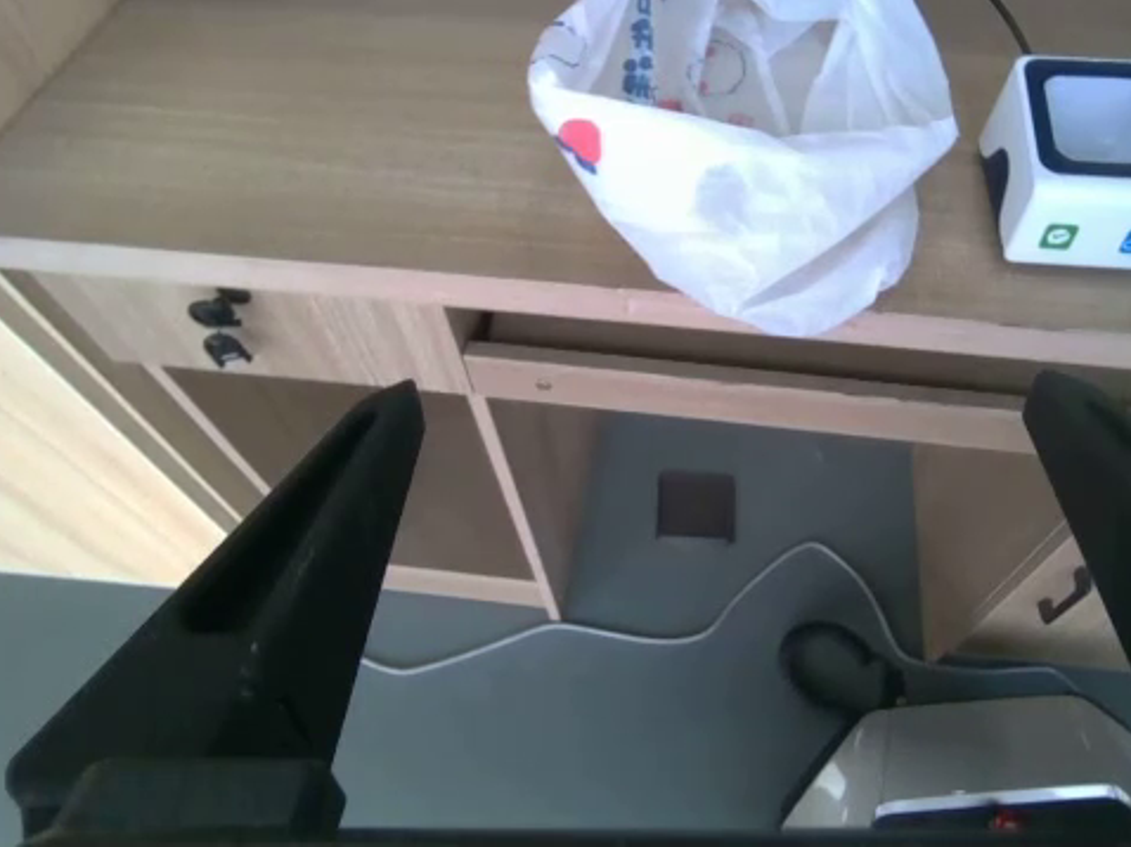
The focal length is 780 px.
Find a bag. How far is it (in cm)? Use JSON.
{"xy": [744, 138], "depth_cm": 38.7}
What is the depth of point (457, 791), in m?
0.957
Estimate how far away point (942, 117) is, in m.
0.487
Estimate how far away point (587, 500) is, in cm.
116.3
